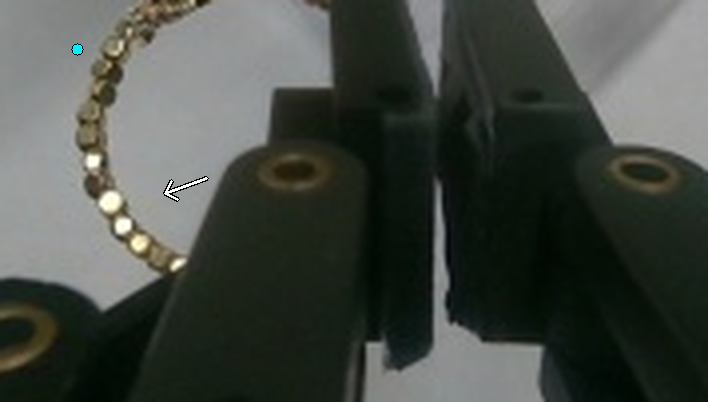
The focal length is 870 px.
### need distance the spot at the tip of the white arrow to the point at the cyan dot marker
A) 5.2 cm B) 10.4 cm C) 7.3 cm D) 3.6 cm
D

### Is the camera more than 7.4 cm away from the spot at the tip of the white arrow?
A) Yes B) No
A

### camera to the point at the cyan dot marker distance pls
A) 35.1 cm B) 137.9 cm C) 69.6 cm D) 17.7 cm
D

